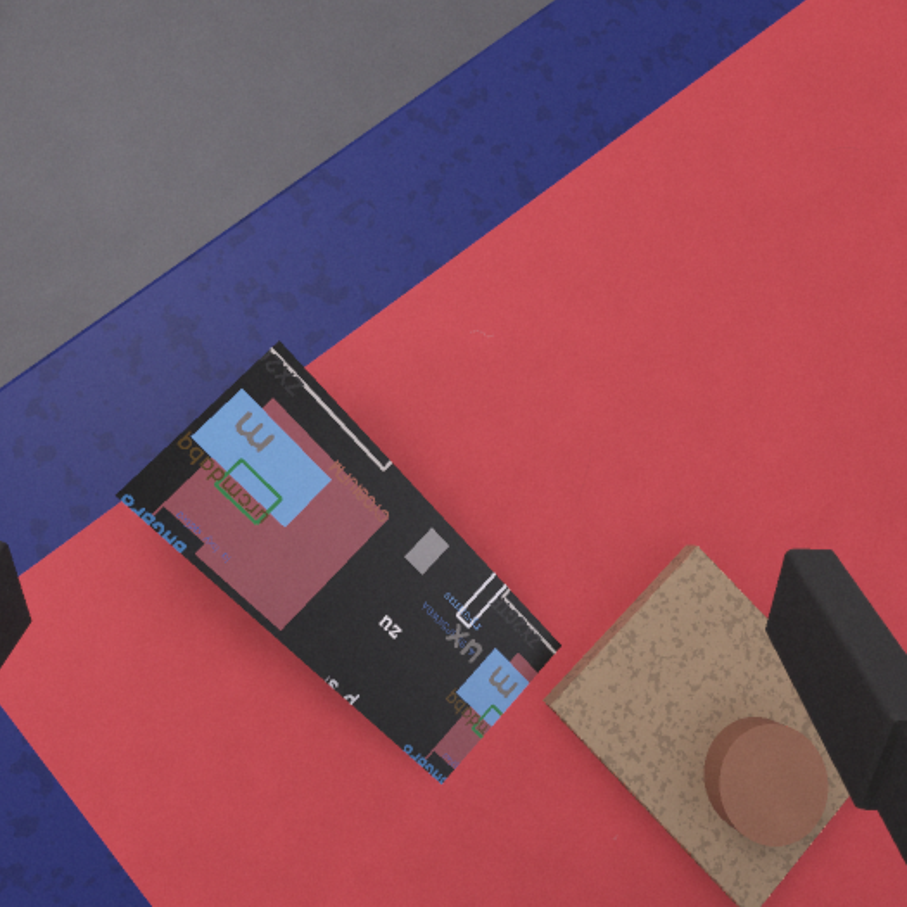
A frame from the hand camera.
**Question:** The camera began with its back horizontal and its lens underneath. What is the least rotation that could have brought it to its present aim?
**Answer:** 11°

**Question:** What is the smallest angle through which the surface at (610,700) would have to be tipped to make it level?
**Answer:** 0°

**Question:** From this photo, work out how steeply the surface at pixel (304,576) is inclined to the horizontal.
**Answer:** 21°

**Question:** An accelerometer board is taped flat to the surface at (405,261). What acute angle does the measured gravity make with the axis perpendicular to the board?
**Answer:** 0°

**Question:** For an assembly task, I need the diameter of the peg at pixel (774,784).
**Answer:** 4.0 cm

